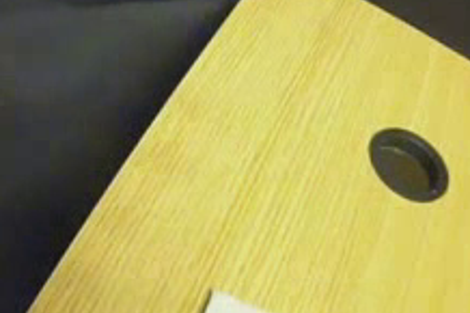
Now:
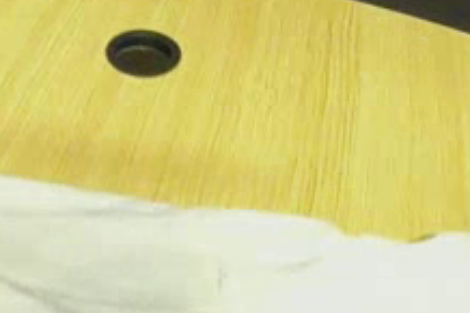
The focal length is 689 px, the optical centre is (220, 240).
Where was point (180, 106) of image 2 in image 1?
[447, 250]
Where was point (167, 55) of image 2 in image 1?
[431, 173]
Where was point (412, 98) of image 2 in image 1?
out of view
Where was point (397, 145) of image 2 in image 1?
out of view
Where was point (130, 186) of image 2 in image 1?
out of view
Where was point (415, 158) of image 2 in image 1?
out of view
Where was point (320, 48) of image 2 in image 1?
out of view
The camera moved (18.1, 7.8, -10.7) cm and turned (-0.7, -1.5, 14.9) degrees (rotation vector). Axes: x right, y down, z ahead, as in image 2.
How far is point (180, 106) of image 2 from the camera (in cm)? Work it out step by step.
Same point in image 1: (447, 250)
Lens distortion: too large to triangulate
Depth by eye ~ 51.8 cm
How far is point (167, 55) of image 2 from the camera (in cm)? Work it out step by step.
Same point in image 1: (431, 173)
Lens distortion: too large to triangulate
Depth by eye ~ 55.1 cm
